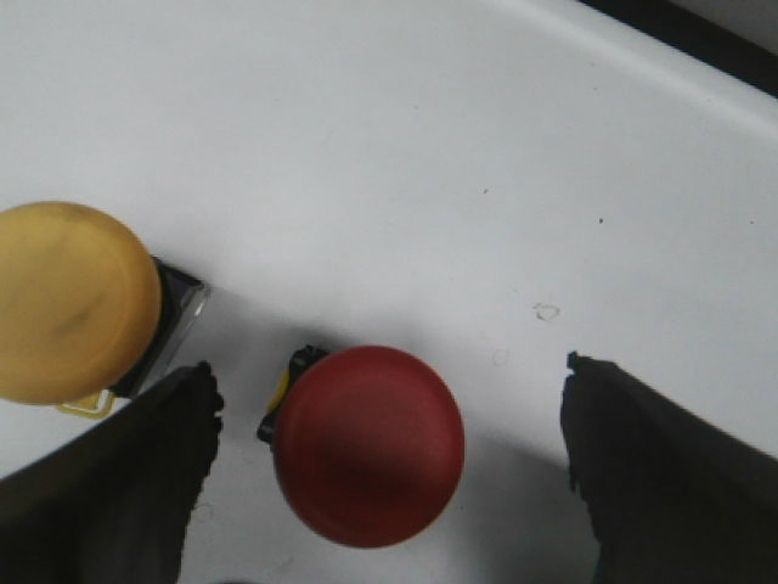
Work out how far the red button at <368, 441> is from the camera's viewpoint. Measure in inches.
4.7

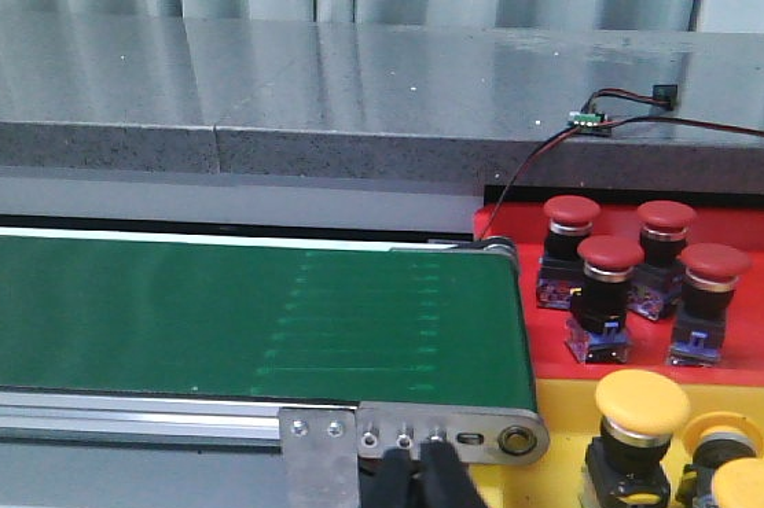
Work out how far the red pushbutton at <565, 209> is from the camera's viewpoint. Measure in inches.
17.8

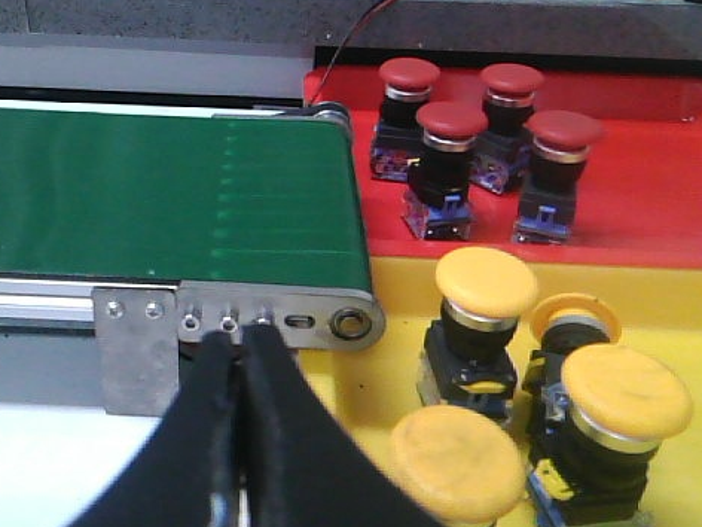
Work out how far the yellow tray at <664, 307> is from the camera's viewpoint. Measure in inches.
14.1

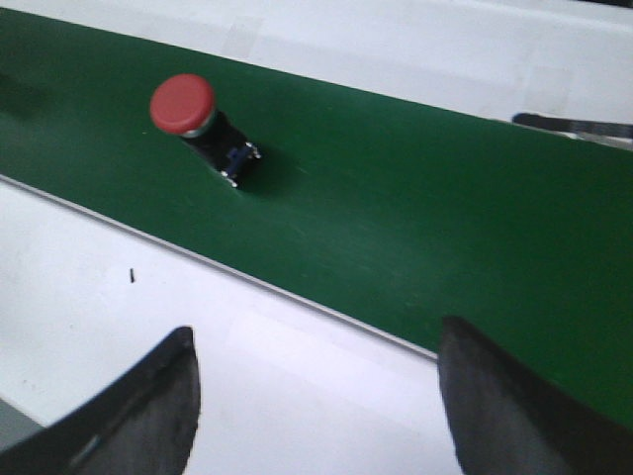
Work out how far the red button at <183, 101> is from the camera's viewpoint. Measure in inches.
9.9

